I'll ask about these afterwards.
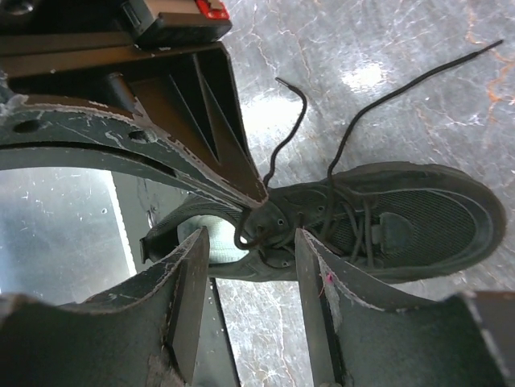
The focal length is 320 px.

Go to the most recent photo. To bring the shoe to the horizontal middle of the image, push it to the left.
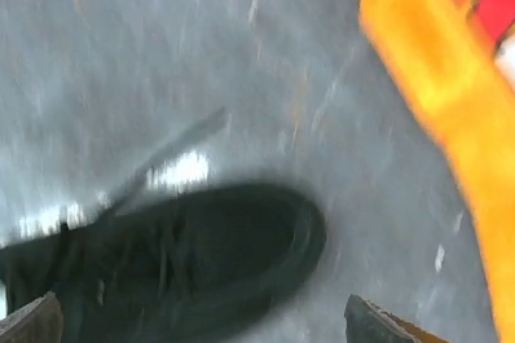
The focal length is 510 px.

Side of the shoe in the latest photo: left.
